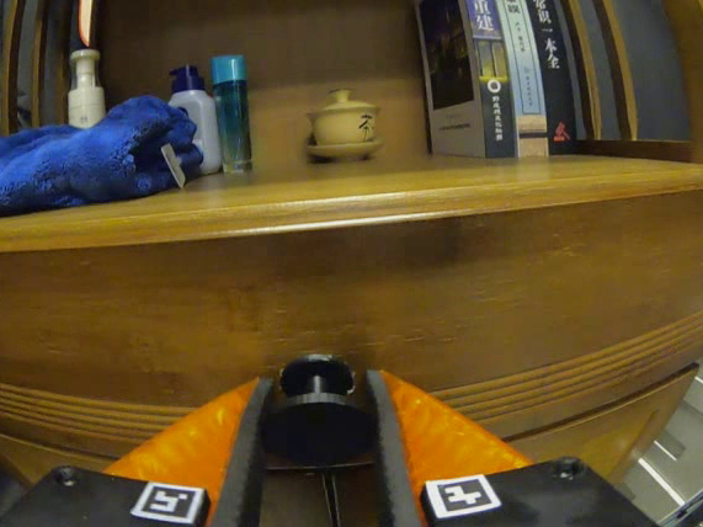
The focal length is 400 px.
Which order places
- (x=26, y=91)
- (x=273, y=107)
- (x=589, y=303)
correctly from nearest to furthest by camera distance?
(x=589, y=303) < (x=26, y=91) < (x=273, y=107)

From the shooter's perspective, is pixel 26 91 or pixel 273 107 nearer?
pixel 26 91

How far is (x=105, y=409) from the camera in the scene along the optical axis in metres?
0.17

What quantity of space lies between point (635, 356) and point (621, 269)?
0.236 ft

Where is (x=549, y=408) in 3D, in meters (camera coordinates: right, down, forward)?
(0.111, 0.095, 0.193)

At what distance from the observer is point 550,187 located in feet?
0.54

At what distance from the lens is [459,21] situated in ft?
1.05

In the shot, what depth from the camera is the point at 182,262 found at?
0.505ft

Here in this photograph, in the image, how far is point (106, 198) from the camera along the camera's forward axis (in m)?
0.21

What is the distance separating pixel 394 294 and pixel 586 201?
4.07 inches

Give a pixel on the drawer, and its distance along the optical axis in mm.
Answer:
[307,318], 165 mm

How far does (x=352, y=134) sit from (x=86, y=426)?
396 millimetres

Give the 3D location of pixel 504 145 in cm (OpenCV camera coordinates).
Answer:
(14.3, -12.0, 33.9)

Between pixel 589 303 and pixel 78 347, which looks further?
pixel 589 303

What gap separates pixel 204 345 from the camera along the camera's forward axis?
0.17 metres

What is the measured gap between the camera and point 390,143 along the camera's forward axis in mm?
515

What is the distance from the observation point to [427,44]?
16.78 inches

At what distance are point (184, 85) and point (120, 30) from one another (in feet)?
0.66
